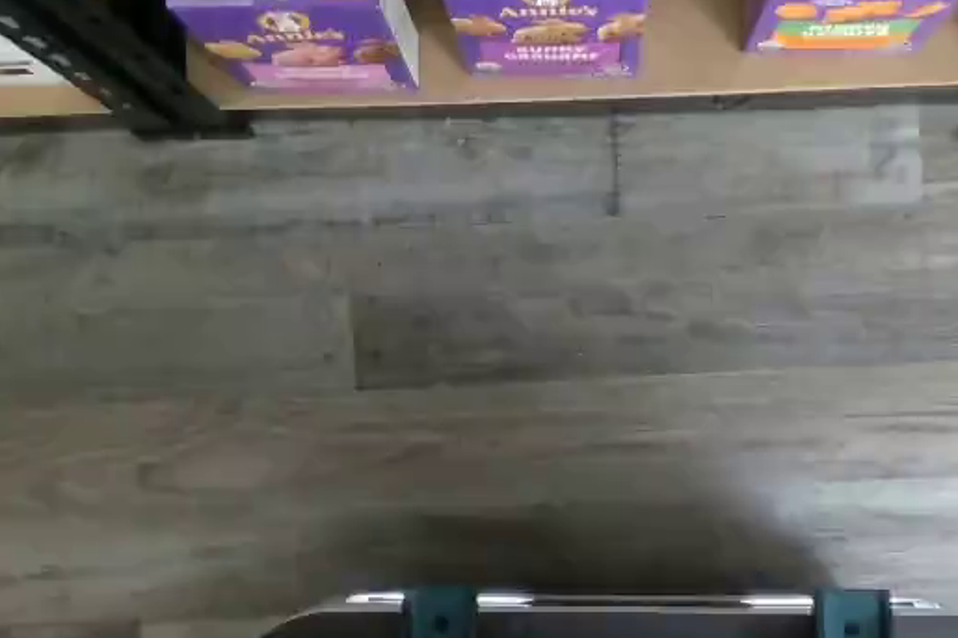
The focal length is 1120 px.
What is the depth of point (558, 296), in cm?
98.9
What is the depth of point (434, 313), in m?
0.992
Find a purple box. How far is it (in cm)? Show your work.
Location: (289, 32)
Edge pixels: (192, 34), (417, 34)
Size in pixels = 417 − 192 = 225 px
Physical size ≈ 17.0 cm
Distance = focal length × physical size / size in pixels = 1120 × 17.0 / 225 = 84.6 cm
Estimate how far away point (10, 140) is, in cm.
100.5
